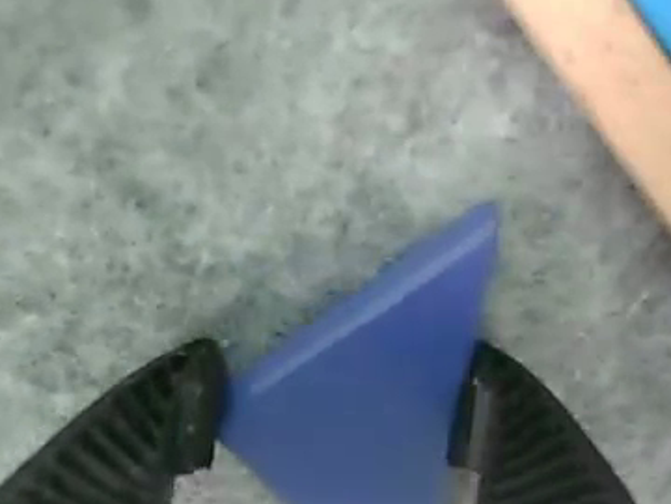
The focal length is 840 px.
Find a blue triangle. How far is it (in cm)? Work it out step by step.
Position in the image: (340, 420)
Opposite edges: (247, 372), (451, 412)
Size in pixels = sqrt((451 - 247)^2 + (412 - 372)^2) = 208 px
Physical size ≈ 2.8 cm
Distance = focal length * physical size / size in pixels = 840 * 2.8 / 208 = 11.3 cm
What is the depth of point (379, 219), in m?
0.113
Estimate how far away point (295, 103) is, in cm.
10.7
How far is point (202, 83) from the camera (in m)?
0.106
